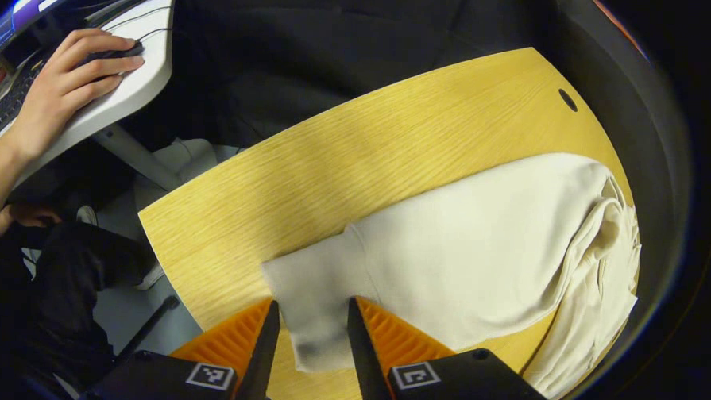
Prompt: Compute the depth of the spot at pixel 243,52 in camera coordinates. Answer in centimetres. Digits only.
Response: 56.8

Prompt: Let me know the depth of the spot at pixel 282,314. Answer in centimetres. Digits only.
Response: 13.6

Prompt: How far is the sleeve cuff @ 307,306 from me, looking through this camera, in centimetres? Digits only.
Response: 14.1

Prompt: Quick one: depth of the spot at pixel 479,344, in centimetres? Digits only.
Response: 15.8

Prompt: What is the depth value of the spot at pixel 213,105, in centimetres? Digits only.
Response: 74.4

